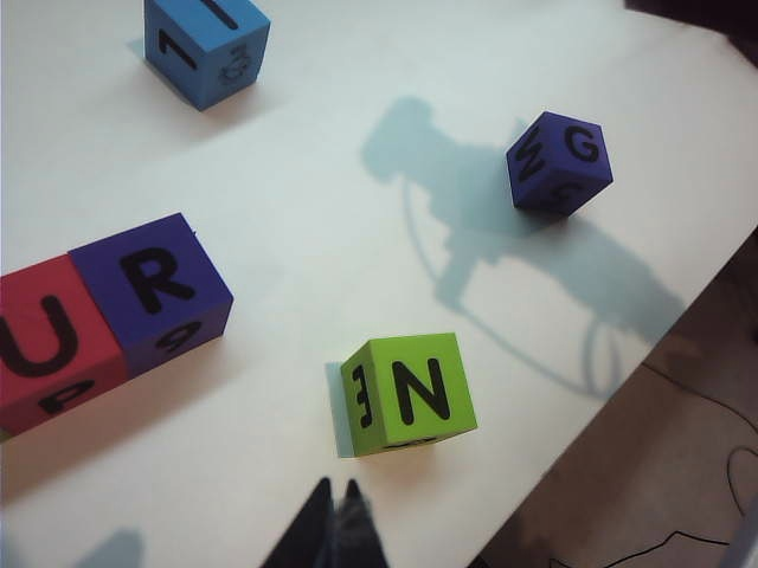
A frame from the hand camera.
Relative to where the hand is now, is the purple block at [161, 296] left or right? Return JSON.
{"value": "left"}
left/right distance from the fingertips to the blue block at [206, 44]
In metres, please. No need to be exact. Return JSON. Count right as positive.
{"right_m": -0.10}
Along the approach direction, how far must the gripper still advance to reach the purple block at [161, 296] (metres)? No need to be exact. Return JSON.
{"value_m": 0.14}
What is the vertical displacement of the blue block at [206, 44] from the gripper axis in the tool frame (metres)? No need to be exact. Return JSON. Count down as positive.
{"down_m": -0.05}
Along the approach axis only, how far from the fingertips to the blue block at [206, 44] (metres)? No need to be exact. Return JSON.
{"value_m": 0.26}
